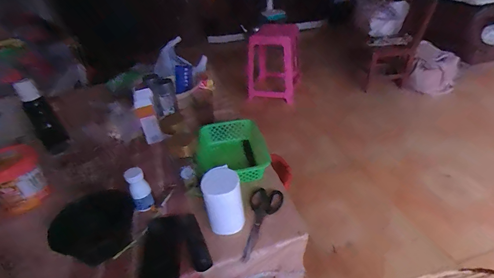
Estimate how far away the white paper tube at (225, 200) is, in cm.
62.2
